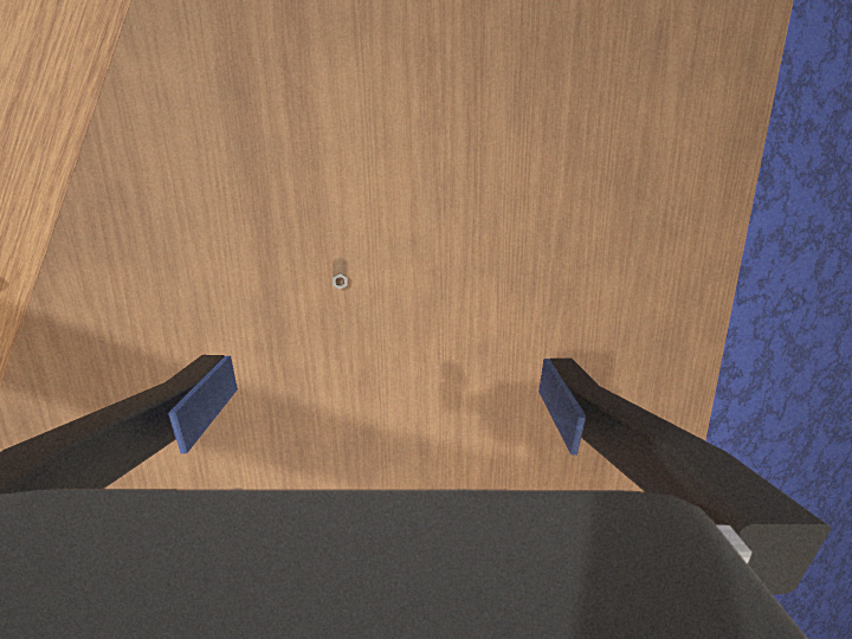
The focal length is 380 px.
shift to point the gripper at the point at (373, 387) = Left: 4 cm, down: 15 cm.
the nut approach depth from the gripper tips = 22 cm.
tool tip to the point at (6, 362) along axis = 15 cm.
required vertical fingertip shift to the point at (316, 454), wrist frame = Down: 21 cm.
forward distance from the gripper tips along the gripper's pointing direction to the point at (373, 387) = 22 cm.
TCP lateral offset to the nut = Left: 6 cm.
